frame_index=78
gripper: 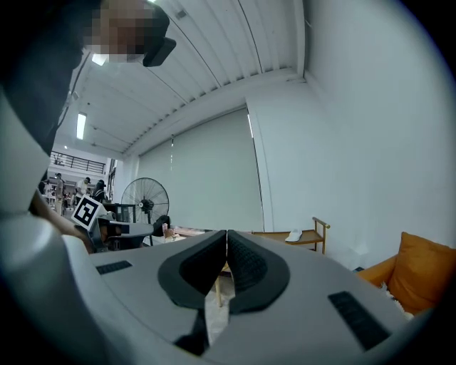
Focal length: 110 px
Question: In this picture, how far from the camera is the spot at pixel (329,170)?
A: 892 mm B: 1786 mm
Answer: A

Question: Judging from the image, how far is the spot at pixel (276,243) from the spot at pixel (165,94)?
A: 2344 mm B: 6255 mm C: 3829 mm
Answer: A

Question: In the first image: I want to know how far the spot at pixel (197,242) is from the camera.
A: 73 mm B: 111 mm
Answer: A

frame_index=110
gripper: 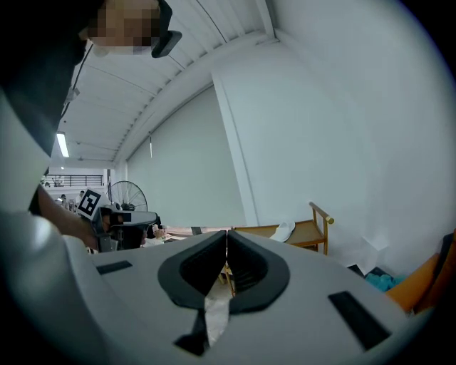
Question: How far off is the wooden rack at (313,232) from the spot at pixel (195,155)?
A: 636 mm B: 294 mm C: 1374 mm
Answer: C

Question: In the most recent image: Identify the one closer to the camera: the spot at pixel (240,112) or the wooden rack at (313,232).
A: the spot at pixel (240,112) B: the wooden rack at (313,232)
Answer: B

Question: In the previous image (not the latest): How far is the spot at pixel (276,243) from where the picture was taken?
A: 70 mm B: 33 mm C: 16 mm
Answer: A

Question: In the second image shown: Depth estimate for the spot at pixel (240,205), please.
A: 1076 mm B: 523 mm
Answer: A

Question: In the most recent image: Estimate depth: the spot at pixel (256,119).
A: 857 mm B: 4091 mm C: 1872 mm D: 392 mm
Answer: A

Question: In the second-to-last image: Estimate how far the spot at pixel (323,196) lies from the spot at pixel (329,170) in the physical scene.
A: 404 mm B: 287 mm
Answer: B

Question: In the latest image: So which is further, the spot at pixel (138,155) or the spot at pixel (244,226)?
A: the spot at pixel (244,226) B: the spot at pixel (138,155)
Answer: B

